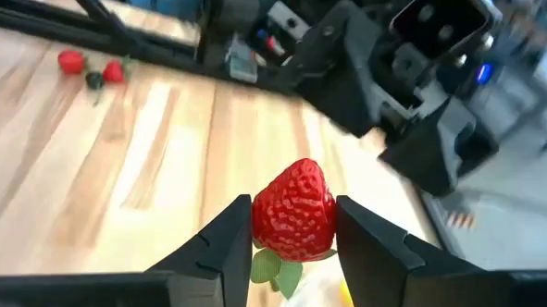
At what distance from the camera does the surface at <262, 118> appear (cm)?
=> 51.2
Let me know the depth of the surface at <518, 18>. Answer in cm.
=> 298.0
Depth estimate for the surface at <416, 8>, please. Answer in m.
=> 0.186
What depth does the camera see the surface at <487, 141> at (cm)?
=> 20.3
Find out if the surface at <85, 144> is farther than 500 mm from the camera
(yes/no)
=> No.
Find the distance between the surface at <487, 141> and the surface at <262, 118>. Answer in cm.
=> 35.3
